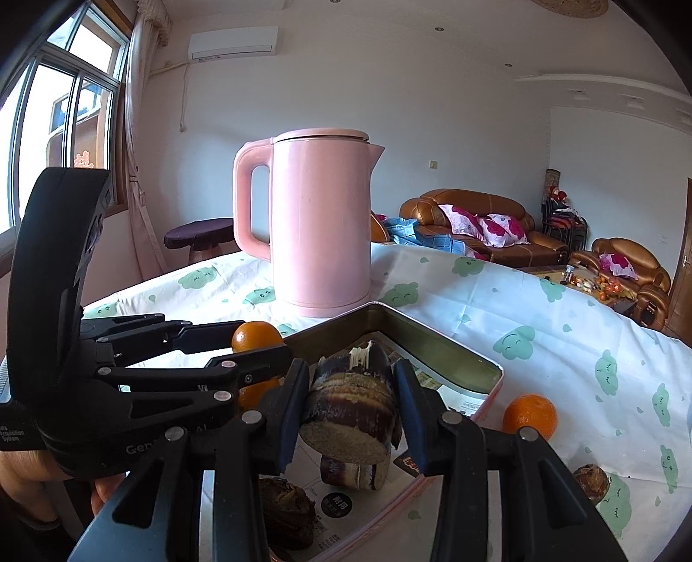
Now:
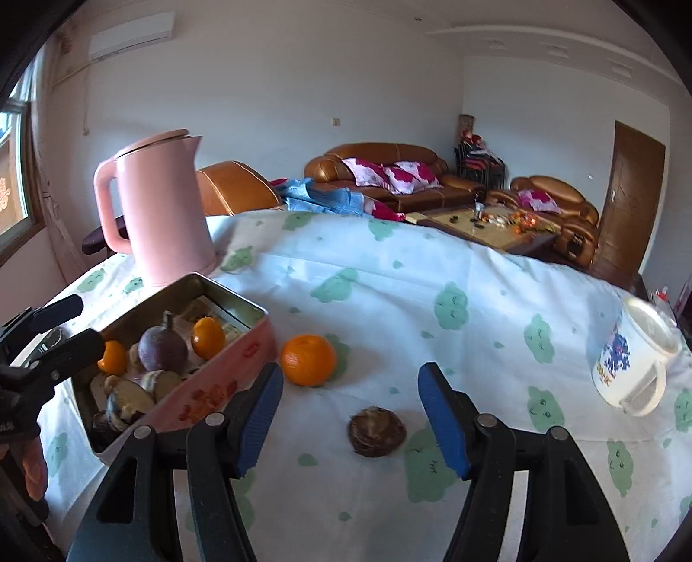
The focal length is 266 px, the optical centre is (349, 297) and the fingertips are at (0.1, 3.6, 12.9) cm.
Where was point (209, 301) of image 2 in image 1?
[388, 340]
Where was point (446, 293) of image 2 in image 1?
[603, 360]
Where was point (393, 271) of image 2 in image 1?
[563, 334]
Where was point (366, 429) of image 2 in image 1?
[591, 484]
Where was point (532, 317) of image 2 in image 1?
[658, 386]
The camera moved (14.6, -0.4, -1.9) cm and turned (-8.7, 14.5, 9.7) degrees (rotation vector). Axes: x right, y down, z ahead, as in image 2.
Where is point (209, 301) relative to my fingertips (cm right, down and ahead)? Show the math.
Match in image 1: (388, 340)
Lens distortion: too large to triangulate
Estimated depth ≈ 29.7 cm
Right of the camera ≈ -17.3 cm
Down from the camera ≈ 0.5 cm
From the fingertips = (right, down, depth) - fingertips = (-17.3, 0.5, 29.7) - (0.1, 3.6, 12.9) = (-17.4, -3.1, 16.8) cm
Would closing now pinch that exact spot? no
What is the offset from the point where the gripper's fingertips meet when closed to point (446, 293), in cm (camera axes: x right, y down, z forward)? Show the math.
Match in image 1: (603, 360)
Lens distortion: too large to triangulate
Estimated depth ≈ 31.4 cm
Right of the camera ≈ 12.0 cm
Down from the camera ≈ -0.5 cm
From the fingertips = (right, down, depth) - fingertips = (12.0, -0.5, 31.4) - (0.1, 3.6, 12.9) = (11.9, -4.1, 18.5) cm
Would closing now pinch that exact spot? no
